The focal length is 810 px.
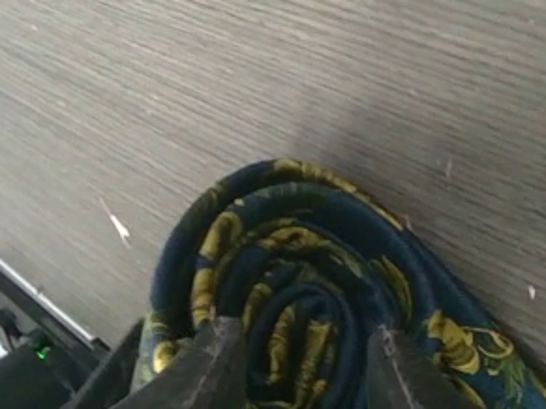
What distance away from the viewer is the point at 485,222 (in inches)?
6.83

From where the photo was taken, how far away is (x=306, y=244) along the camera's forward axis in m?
0.183

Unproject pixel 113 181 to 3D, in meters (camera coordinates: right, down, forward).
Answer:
(-0.060, -0.009, 0.314)

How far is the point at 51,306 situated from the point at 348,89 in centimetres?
32.3

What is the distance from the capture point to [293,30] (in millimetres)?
193

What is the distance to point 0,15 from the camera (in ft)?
1.047

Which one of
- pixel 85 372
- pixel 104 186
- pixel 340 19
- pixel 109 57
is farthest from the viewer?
pixel 85 372

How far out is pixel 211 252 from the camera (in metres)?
0.175

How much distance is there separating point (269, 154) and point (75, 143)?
0.125 meters

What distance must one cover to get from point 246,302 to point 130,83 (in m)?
0.117

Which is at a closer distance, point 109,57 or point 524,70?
point 524,70

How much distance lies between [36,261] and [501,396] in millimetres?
316

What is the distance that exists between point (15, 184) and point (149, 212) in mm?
131

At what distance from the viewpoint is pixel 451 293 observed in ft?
0.610

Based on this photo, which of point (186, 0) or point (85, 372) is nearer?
point (186, 0)

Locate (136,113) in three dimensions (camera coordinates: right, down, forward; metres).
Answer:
(-0.045, -0.030, 0.273)

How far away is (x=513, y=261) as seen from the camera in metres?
0.173

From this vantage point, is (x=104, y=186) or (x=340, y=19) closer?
(x=340, y=19)

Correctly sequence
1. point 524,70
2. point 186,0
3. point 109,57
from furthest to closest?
point 109,57 → point 186,0 → point 524,70

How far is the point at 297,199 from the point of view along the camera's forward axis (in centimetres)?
18.7

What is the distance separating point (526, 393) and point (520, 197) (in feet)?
0.155

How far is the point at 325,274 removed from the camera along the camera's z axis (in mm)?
181

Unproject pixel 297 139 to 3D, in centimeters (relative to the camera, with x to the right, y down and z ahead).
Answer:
(0.7, -1.7, 21.1)
